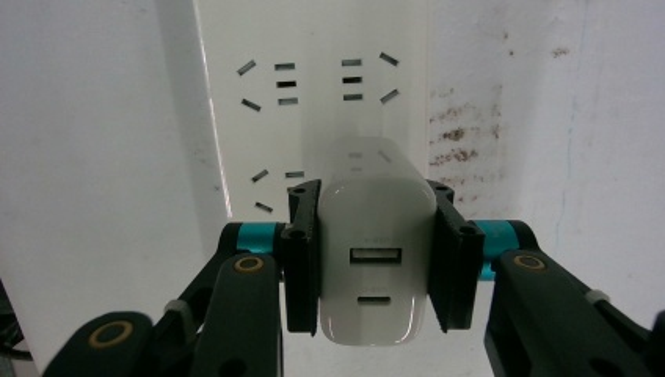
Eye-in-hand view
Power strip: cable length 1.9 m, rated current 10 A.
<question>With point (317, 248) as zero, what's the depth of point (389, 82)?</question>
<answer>~6.5cm</answer>
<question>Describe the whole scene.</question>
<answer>A black two-fingered gripper with teal bands holds a white charger with USB ports. Behind the charger is a white power strip with several sockets. The pale surface around it has some brownish stains on the right.</answer>
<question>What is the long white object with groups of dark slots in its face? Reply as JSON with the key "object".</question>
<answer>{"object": "power strip"}</answer>
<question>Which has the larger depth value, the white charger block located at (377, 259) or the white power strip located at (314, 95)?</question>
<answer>the white power strip</answer>
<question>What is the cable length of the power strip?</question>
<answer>The power strip's cable length is 1.9 m.</answer>
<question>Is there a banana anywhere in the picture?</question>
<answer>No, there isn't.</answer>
